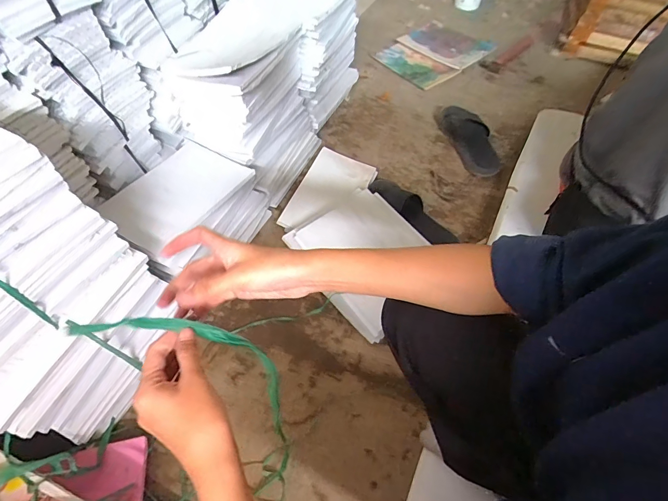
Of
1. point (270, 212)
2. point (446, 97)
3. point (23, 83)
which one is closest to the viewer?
point (23, 83)

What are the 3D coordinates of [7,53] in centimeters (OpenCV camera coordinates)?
(-46.4, -27.9, 52.7)

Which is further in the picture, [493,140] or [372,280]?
[493,140]

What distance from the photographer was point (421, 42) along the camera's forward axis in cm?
138.0

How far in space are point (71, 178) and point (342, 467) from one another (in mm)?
709

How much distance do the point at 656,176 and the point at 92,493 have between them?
95.8 centimetres

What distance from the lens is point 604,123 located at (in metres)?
0.664

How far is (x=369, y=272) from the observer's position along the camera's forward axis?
0.339 meters

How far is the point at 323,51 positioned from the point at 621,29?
1183mm

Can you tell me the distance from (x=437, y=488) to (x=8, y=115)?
86.5 cm

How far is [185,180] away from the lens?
0.768m

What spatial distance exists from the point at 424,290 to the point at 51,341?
0.506 metres

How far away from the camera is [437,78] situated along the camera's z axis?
128.6cm

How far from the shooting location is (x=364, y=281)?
34.2 centimetres

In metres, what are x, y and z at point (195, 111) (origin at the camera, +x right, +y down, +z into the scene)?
(-0.291, -0.292, 0.782)

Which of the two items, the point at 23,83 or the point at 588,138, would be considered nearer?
the point at 23,83

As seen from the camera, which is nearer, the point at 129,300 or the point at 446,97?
the point at 129,300

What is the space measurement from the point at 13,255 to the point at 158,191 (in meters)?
0.360

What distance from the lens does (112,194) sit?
0.768 metres

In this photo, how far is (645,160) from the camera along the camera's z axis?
56.0 cm

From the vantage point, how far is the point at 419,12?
1.609 metres

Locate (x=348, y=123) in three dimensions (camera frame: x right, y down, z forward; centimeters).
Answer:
(4.4, -37.7, 110.8)

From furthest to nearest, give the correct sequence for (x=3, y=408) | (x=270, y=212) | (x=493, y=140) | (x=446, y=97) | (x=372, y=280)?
(x=446, y=97), (x=493, y=140), (x=270, y=212), (x=3, y=408), (x=372, y=280)
